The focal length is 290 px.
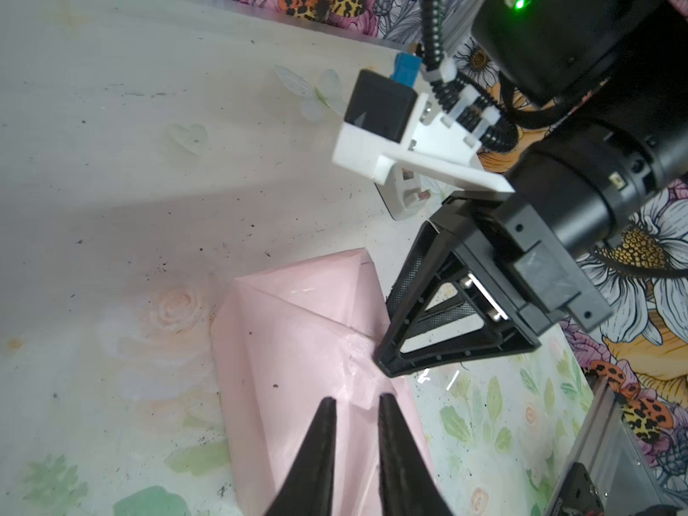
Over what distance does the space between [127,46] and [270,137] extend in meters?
0.150

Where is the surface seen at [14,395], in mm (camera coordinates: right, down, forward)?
(-199, 78, 190)

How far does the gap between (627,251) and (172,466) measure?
0.691m

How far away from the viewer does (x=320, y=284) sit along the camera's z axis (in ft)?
0.521

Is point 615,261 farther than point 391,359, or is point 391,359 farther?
point 615,261

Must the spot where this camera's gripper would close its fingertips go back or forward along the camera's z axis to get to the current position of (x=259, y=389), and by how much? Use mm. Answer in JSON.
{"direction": "forward", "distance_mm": 39}

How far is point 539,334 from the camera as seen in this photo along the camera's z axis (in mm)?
136

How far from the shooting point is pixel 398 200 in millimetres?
380

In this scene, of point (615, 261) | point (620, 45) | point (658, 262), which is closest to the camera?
point (620, 45)

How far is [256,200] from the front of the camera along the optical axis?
0.306 m

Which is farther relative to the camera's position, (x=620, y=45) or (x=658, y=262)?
(x=658, y=262)

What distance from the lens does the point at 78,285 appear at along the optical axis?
220 mm

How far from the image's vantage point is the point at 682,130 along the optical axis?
0.385 feet

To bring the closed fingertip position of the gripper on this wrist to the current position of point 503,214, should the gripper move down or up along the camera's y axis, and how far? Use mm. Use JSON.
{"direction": "up", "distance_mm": 64}

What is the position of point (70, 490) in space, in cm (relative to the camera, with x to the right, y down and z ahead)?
(-16.4, 13.2, 19.0)

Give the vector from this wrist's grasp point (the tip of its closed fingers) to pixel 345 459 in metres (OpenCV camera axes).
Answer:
(-0.004, 0.042, 0.046)

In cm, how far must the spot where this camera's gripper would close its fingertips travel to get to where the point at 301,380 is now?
5.1

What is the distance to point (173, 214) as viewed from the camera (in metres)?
0.264

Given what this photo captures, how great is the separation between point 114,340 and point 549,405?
559mm

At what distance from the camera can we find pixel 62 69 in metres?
0.257

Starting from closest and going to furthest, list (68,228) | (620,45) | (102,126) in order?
1. (620,45)
2. (68,228)
3. (102,126)

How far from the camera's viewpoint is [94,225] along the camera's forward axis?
0.235m

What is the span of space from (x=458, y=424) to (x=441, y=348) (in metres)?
0.251

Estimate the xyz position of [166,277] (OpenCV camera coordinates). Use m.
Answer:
(-0.145, 0.014, 0.248)

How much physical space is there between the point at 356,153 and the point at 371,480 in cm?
14.9

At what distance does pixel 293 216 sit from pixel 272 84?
170 millimetres

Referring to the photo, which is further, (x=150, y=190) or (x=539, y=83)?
(x=150, y=190)
